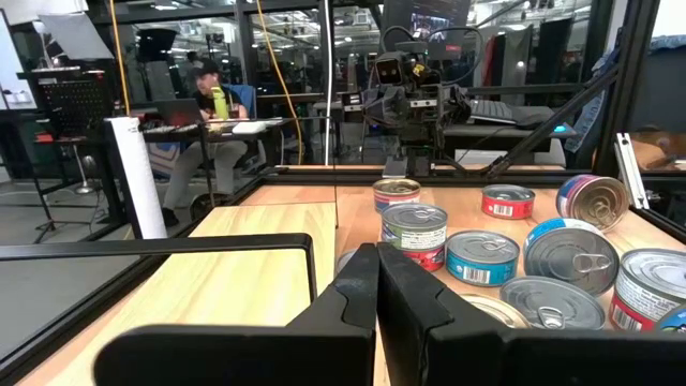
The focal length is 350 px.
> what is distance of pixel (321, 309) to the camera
0.064 meters
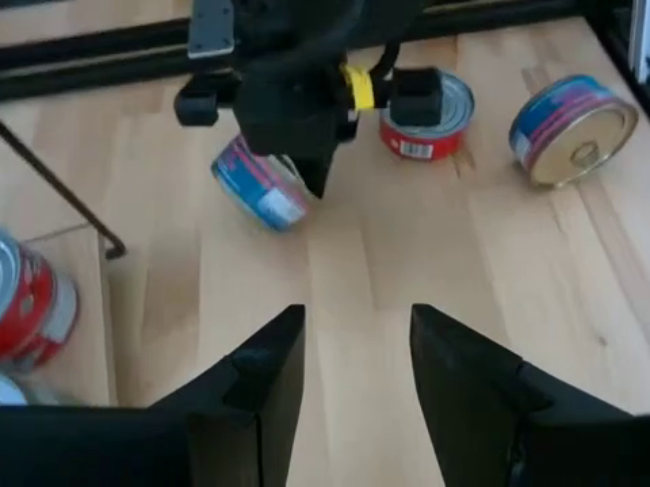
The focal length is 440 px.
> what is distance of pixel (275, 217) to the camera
0.329 meters
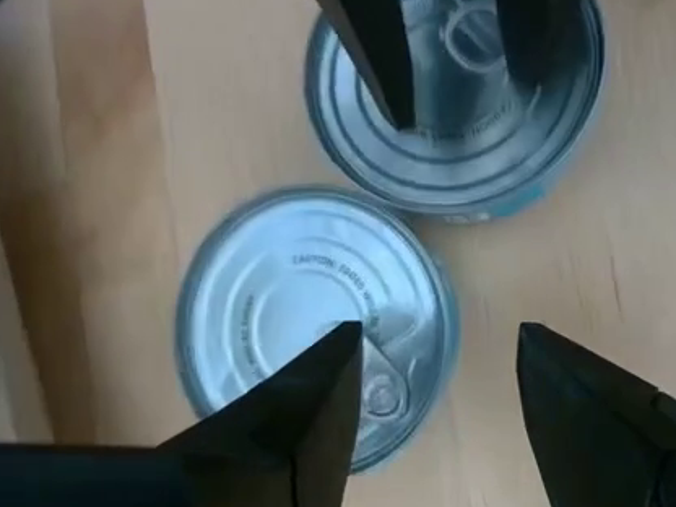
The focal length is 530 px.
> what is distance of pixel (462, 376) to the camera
0.167 meters
